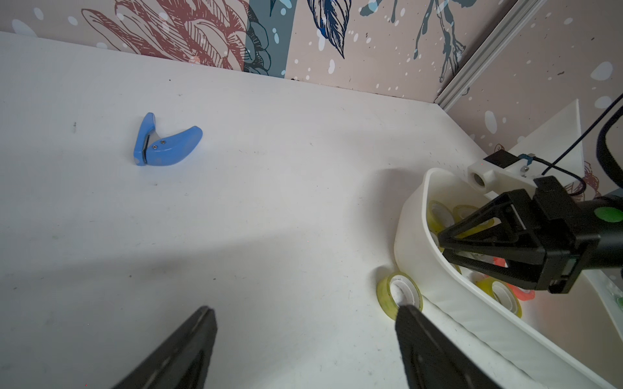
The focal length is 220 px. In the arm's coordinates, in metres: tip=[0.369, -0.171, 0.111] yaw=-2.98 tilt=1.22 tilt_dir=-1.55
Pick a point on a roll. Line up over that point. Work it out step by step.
Roll: pixel (397, 288)
Spot straight below the gripper: (260, 349)
Error right in the picture ≈ 0.141 m
Error up in the picture ≈ 0.058 m
Picture right, in the arm's axes = (cos(yaw), sin(yaw)) = (cos(-2.98), sin(-2.98)) = (-0.987, -0.161)
Picture up, in the arm's axes = (-sin(yaw), cos(yaw)) = (0.161, -0.987)
Move = error right * picture right + error up * picture up = 0.141 * (-0.987, -0.161) + 0.058 * (0.161, -0.987) = (-0.130, -0.080) m
New position = tip + move = (0.369, -0.171) + (-0.130, -0.080) = (0.239, -0.251) m
Length of the move = sqrt((-0.130)^2 + (-0.080)^2) = 0.153 m
Lined up before the move (within 0.02 m)? 0.153 >= 0.02, so no
